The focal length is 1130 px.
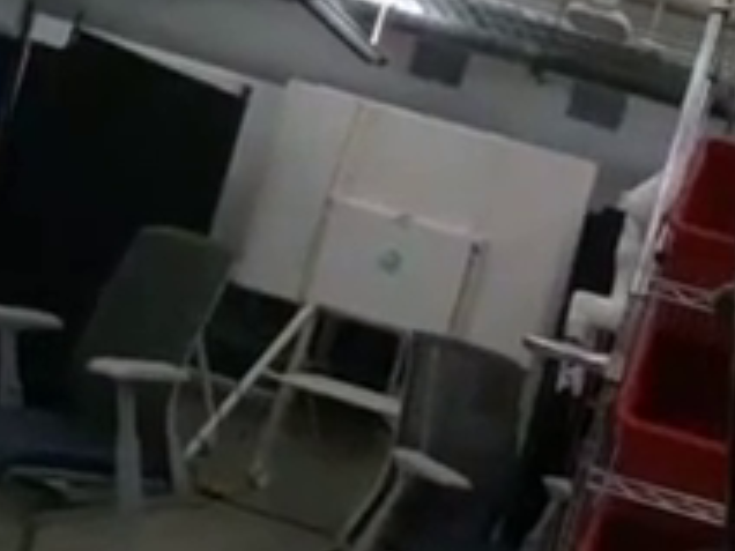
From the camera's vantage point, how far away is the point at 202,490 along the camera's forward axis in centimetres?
483.7

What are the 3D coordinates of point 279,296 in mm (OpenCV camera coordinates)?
(-355, 100, 5135)

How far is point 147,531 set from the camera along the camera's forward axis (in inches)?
163.66

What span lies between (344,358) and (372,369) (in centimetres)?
13.4

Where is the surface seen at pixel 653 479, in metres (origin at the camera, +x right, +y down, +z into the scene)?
(0.449, 0.323, 1.730)

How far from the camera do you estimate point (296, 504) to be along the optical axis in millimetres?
4832

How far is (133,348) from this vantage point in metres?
3.021

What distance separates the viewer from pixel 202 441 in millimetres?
5054

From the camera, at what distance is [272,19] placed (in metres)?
5.588

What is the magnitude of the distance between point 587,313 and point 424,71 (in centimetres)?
314.3

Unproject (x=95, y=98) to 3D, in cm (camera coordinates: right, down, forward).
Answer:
(-91.3, -60.5, 441.4)

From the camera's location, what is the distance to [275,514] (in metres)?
4.775

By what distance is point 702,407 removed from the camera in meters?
1.764

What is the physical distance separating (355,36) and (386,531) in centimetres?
302.1

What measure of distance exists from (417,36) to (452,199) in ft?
3.085

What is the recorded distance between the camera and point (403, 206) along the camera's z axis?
4951 millimetres

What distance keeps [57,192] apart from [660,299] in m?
2.859

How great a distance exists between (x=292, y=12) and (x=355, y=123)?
810mm
